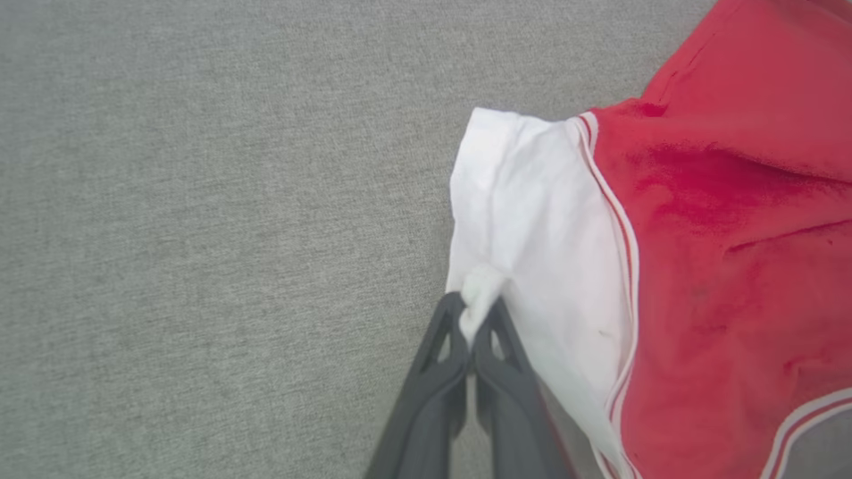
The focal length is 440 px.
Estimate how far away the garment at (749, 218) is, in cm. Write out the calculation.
Physical size ≈ 21.1 cm
Edges: (667, 62), (850, 409)
Apparent size = √((850 - 667)² + (409 - 62)²) = 392 px
Depth = focal length · physical size / apparent size = 440 · 21.1 / 392 = 23.7 cm
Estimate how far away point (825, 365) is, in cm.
21.6
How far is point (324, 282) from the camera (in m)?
0.185
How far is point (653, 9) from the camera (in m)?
0.274
